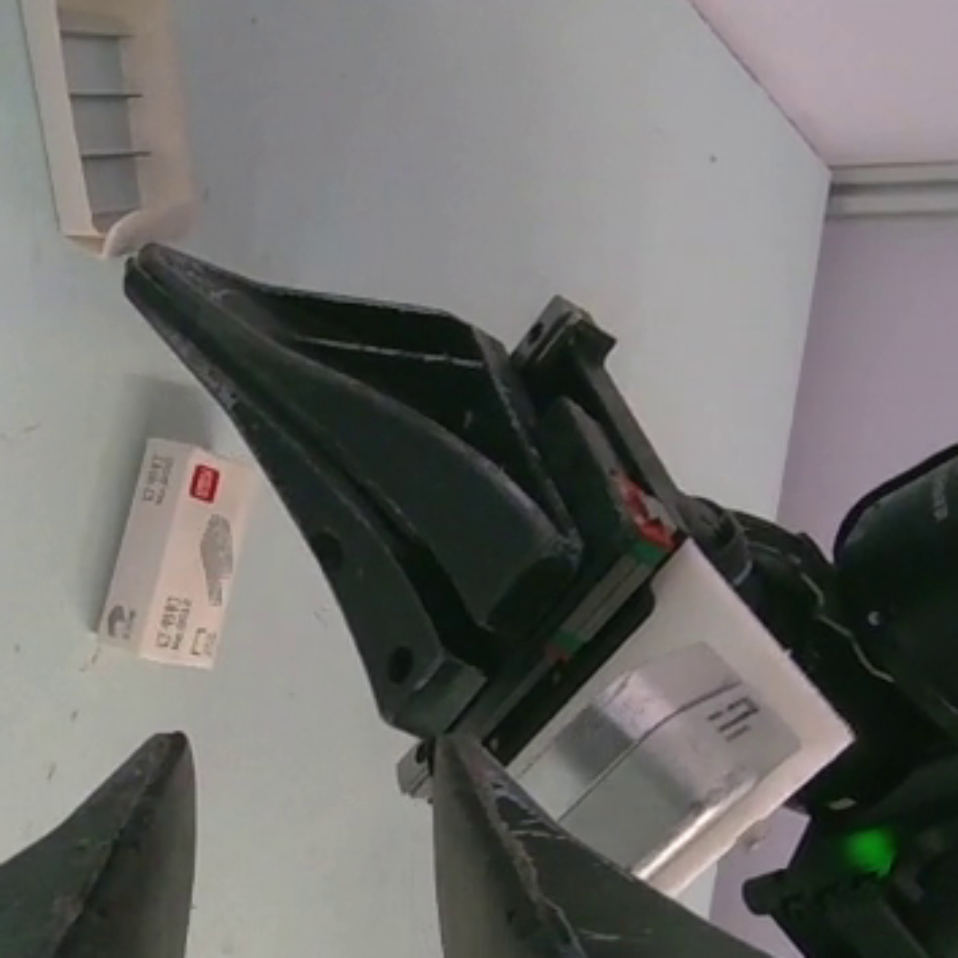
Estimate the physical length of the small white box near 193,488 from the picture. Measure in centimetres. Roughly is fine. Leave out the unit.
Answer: 5
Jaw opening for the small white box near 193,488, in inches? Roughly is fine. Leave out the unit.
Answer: 1
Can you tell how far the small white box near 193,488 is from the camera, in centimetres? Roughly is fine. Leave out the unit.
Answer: 29
